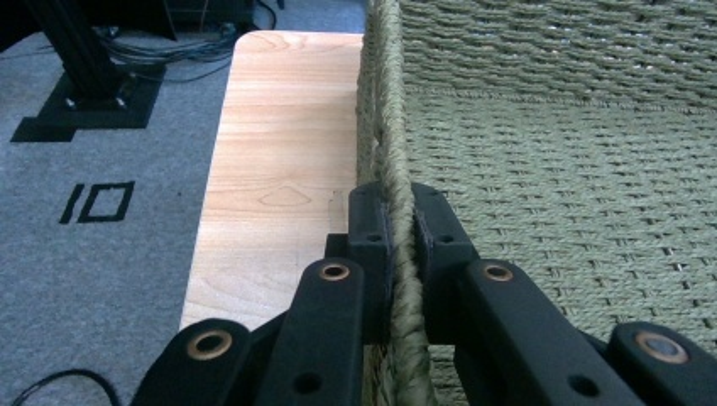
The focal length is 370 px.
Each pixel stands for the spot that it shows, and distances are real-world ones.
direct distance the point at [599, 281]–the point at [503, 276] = 16.7 cm
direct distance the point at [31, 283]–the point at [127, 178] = 30.7 cm
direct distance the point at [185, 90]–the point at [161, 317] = 74.1 cm
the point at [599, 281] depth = 20.1 cm
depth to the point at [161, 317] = 74.8 cm
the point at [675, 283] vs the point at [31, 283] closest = the point at [675, 283]
